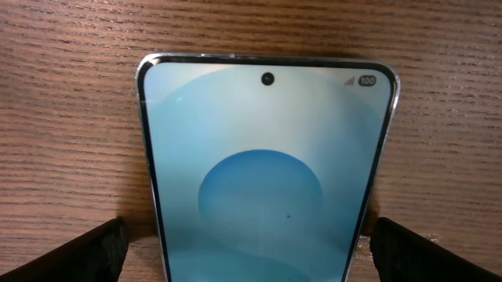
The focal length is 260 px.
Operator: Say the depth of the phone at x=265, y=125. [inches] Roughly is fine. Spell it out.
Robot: Three inches.
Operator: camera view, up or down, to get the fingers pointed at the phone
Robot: Up.
